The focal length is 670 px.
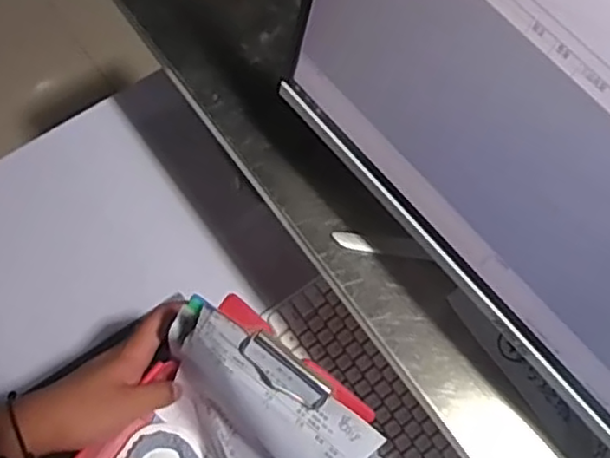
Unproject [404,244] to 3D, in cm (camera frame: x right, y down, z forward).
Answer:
(8.7, 1.4, 59.0)

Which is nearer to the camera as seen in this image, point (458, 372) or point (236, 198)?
point (458, 372)

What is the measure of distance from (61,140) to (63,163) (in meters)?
0.031

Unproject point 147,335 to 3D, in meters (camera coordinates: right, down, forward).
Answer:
(-0.127, 0.086, 0.531)

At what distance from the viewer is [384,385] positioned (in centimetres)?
76.6

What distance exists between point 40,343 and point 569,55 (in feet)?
2.301

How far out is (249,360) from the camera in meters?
0.437

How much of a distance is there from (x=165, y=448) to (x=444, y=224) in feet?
0.949

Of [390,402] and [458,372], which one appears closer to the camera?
[458,372]

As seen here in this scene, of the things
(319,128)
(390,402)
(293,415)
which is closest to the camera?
(293,415)

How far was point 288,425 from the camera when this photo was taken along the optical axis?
44.4 centimetres

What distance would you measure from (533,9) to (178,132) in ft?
1.915

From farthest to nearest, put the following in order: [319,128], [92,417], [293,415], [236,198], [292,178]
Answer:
[236,198], [292,178], [319,128], [92,417], [293,415]

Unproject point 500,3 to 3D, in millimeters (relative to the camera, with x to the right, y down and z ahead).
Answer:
(100, -116, 352)

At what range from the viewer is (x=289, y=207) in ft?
2.015

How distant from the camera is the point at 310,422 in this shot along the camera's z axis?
0.438m

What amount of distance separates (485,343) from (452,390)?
0.172ft

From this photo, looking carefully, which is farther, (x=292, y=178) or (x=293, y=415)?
(x=292, y=178)

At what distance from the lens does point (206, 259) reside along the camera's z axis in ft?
2.741

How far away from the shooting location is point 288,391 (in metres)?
0.438

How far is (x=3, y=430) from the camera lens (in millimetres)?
467

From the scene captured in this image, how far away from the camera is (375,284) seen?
0.593 m
